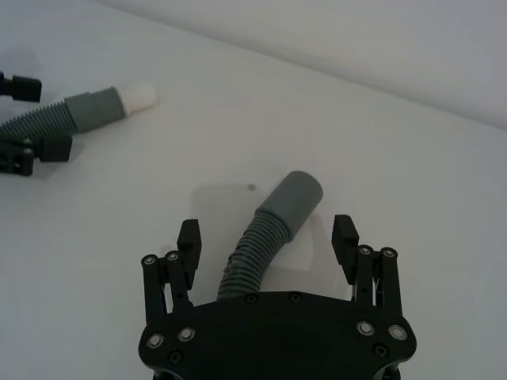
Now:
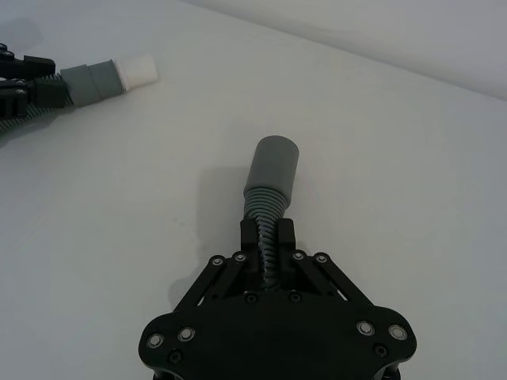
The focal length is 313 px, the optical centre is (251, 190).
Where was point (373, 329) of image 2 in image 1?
on the gripper
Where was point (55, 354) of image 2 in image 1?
out of view
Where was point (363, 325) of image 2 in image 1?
on the gripper
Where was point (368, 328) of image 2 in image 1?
on the gripper
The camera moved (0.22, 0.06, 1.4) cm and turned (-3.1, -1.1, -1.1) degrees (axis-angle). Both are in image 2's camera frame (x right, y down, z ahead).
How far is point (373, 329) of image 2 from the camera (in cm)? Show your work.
Same point in image 1: it moves with the camera, so can't triangulate
Estimated depth: about 10.3 cm
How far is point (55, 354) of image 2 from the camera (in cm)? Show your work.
Same point in image 1: out of view, so can't triangulate
Estimated depth: about 16.4 cm
